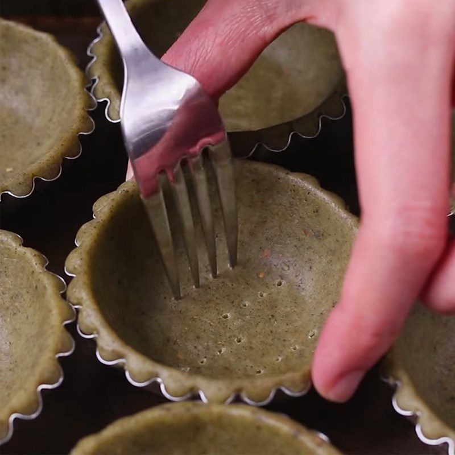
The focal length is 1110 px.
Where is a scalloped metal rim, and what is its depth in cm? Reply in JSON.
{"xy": [256, 145], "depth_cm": 35.0}
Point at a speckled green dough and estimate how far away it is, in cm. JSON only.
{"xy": [226, 306], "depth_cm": 33.6}
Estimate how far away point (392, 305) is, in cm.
26.8
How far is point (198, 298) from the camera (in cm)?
33.7
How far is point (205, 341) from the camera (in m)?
0.328
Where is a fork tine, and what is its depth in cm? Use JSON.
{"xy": [186, 221], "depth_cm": 31.9}
